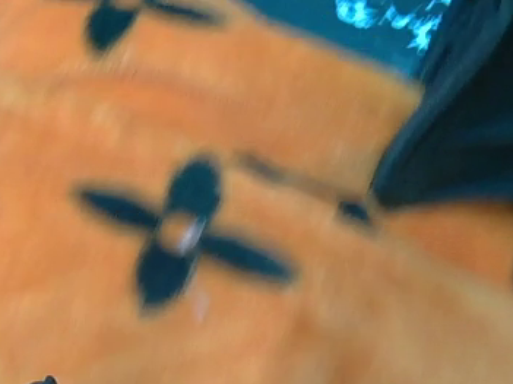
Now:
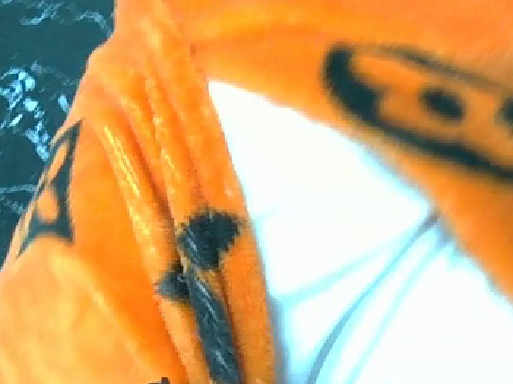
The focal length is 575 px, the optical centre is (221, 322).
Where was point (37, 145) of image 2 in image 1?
out of view
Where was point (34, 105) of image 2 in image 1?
out of view
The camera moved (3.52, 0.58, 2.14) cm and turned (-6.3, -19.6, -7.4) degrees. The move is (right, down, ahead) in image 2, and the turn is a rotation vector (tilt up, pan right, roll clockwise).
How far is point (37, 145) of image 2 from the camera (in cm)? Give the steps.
Match in image 1: out of view, so can't triangulate
Depth by eye ≈ 49.1 cm
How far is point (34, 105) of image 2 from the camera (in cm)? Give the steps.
Match in image 1: out of view, so can't triangulate
Depth by eye ≈ 49.0 cm
